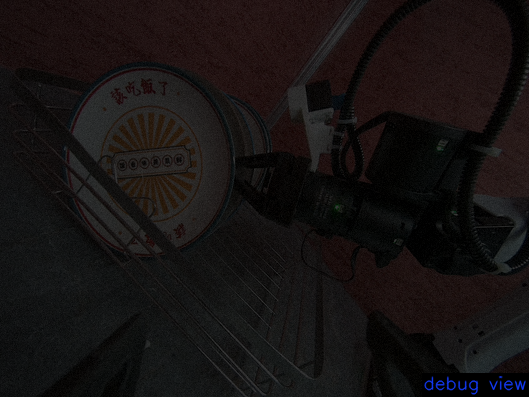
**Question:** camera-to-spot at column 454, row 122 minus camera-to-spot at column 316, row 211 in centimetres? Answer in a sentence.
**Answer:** From the camera, the spot at column 454, row 122 is more distant than the spot at column 316, row 211 by 42.0 centimetres.

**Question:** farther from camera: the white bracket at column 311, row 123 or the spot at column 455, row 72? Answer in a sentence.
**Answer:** Of the white bracket at column 311, row 123 and the spot at column 455, row 72, the one farther from the camera is the spot at column 455, row 72.

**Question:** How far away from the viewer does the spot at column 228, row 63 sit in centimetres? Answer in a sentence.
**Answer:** The scene depth at the spot at column 228, row 63 is 62.9 centimetres.

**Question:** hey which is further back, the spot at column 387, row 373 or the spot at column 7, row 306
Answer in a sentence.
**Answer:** Comparing the spot at column 7, row 306 and the spot at column 387, row 373, the more distant object is the spot at column 7, row 306.

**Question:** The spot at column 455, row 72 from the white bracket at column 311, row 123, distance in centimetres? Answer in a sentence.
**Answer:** The distance of the spot at column 455, row 72 from the white bracket at column 311, row 123 is about 69.1 centimetres.

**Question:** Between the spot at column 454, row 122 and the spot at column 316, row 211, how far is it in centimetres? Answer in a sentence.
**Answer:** The 3D distance between the spot at column 316, row 211 and the spot at column 454, row 122 comes to 67.4 centimetres.

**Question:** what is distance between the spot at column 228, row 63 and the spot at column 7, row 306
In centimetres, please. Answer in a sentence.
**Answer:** The Euclidean distance from the spot at column 228, row 63 to the spot at column 7, row 306 measures 64.3 centimetres.

